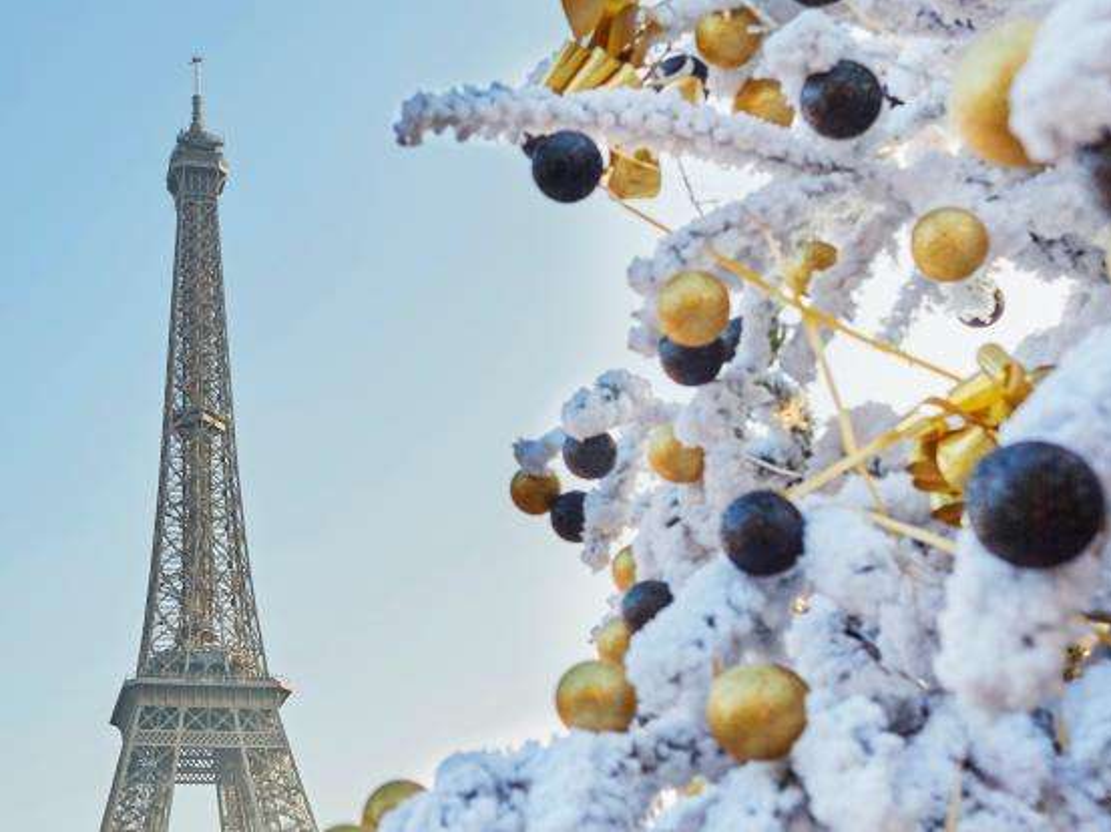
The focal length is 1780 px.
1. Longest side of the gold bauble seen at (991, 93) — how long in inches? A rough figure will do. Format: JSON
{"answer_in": 3}
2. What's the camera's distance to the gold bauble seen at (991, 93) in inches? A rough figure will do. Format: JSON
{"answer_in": 37}
